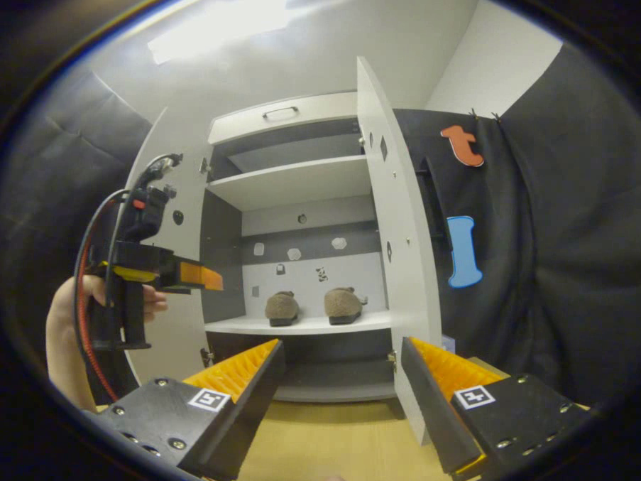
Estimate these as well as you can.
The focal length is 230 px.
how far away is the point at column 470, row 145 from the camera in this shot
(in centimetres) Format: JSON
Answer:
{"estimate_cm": 87.0}
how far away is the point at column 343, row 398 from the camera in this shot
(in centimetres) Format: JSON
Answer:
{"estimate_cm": 38.9}
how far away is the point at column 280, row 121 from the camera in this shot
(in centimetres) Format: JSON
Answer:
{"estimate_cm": 62.5}
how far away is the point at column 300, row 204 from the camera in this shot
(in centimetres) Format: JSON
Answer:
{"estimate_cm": 84.1}
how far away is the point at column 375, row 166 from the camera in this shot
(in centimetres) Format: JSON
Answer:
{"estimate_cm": 43.5}
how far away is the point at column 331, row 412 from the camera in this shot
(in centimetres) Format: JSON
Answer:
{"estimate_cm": 46.3}
